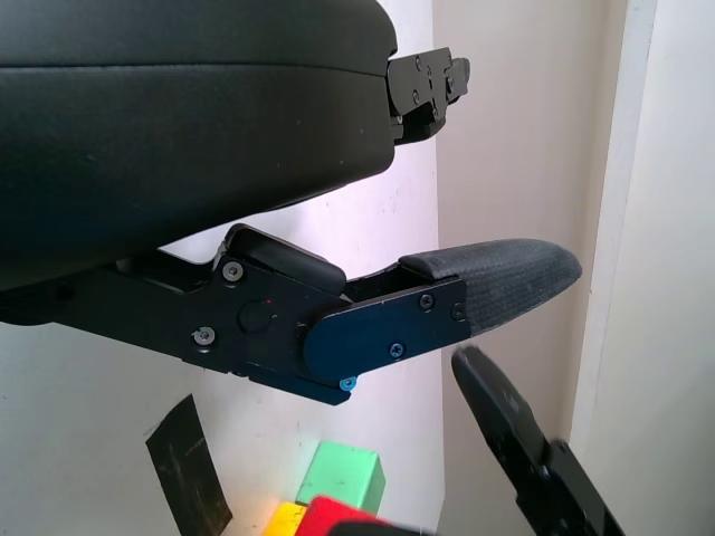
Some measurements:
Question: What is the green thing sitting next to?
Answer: It is next to the red and yellow objects.

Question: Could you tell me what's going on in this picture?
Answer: Black robotic fingers reach over a pale surface that has a strip of black tape and a few brightly coloured objects on it.

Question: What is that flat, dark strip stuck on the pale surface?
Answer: A piece of black tape

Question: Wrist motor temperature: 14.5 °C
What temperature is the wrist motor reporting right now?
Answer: The wrist motor is reporting 14.5 °C.

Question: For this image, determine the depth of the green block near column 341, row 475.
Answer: 16.3 centimetres

